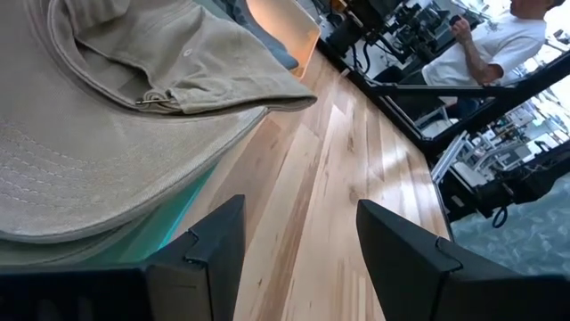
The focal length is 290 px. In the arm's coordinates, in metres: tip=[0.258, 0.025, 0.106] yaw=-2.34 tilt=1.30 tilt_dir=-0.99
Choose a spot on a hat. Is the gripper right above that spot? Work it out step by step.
Hat: pixel (100, 159)
Going straight down, the gripper lands at: (183, 311)
Offset right in the image ≈ -0.077 m
Offset up in the image ≈ 0.037 m
Image right, in the arm's axes = (cos(yaw), sin(yaw)) = (cos(-2.34), sin(-2.34)) = (-0.696, -0.718)
Image up, in the arm's axes = (-sin(yaw), cos(yaw)) = (0.718, -0.696)
Move = offset right · image right + offset up · image up = -0.077 · (-0.696, -0.718) + 0.037 · (0.718, -0.696) = (0.080, 0.030) m
Goal = tip + move = (0.258, 0.025) + (0.080, 0.030) = (0.338, 0.055) m
Length of the move = √(0.080² + 0.030²) = 0.085 m
Lined up (within 0.02 m)? 0.085 ≥ 0.02, so no
